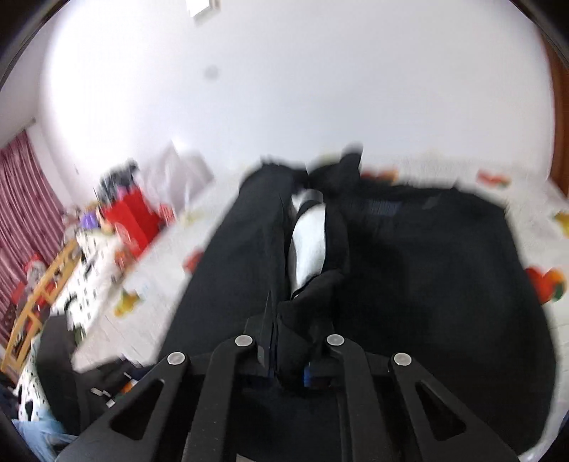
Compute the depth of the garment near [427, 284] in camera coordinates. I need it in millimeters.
155mm.

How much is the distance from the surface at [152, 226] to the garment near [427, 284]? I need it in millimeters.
843mm.

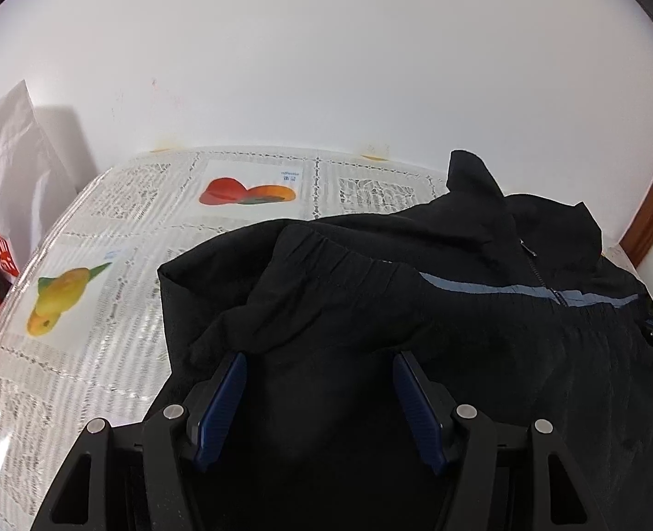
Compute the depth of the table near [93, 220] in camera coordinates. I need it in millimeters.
189mm.

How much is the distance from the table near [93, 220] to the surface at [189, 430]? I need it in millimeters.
231mm.

